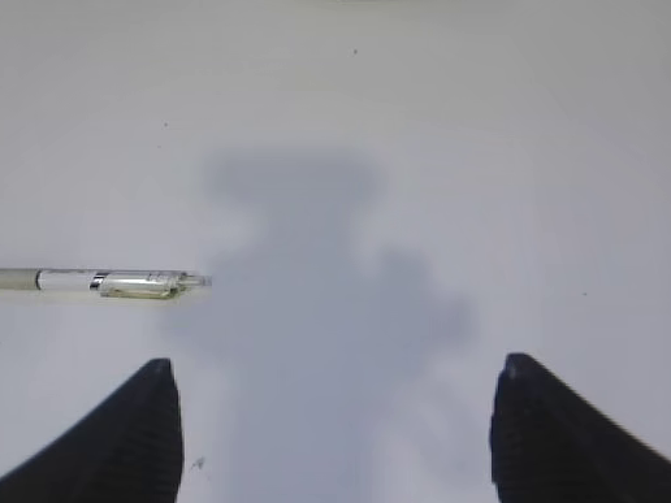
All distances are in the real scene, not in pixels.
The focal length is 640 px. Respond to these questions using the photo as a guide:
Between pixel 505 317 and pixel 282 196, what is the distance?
0.145 metres

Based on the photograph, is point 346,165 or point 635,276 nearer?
point 635,276

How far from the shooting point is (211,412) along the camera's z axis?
0.348 meters

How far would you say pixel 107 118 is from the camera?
40.7cm

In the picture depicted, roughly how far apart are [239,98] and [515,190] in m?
0.179

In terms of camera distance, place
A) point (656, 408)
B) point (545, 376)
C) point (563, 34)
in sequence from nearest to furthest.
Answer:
1. point (545, 376)
2. point (656, 408)
3. point (563, 34)

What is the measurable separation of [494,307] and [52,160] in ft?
0.930

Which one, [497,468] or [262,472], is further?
[262,472]

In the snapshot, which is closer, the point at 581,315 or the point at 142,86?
the point at 581,315

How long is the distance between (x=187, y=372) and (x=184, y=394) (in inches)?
0.47

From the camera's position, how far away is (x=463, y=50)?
0.398 meters

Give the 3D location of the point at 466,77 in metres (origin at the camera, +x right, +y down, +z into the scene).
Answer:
(0.081, -0.108, 0.392)

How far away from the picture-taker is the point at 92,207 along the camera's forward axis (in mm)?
390

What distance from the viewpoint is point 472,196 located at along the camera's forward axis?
0.369 meters

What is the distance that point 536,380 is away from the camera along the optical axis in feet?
0.342

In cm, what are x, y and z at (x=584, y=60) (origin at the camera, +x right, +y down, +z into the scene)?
(15.1, -11.6, 38.8)

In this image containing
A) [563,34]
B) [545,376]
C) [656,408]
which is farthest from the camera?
[563,34]

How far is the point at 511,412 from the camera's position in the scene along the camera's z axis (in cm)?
10.7

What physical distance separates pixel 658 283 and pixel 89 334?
0.317m

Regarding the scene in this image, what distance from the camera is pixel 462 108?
38.6 cm

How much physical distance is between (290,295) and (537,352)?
0.138 metres

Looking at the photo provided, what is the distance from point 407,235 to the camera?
1.201ft

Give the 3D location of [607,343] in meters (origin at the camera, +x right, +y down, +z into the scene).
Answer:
(0.144, 0.049, 0.339)
